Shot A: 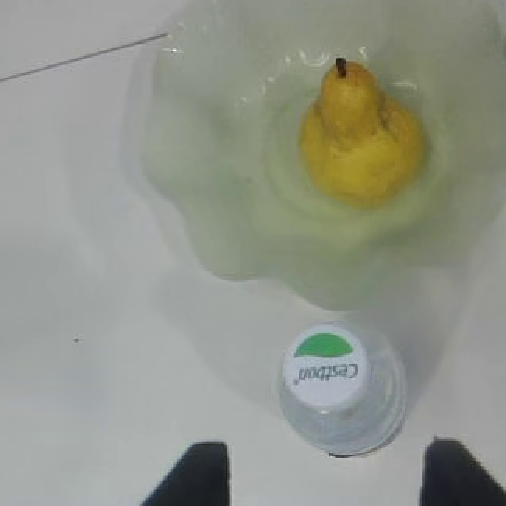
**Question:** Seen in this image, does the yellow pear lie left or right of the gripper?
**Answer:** right

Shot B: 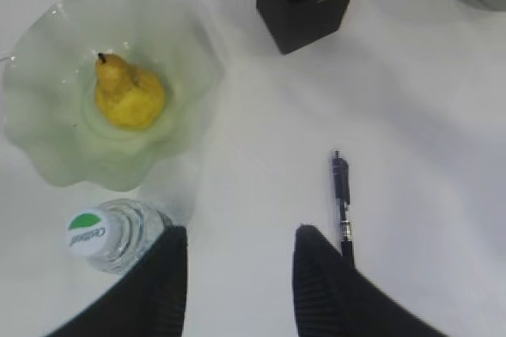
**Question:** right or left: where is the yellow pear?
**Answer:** left

